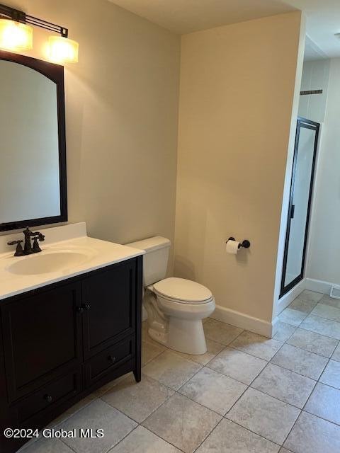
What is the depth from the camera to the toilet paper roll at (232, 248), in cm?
274.8
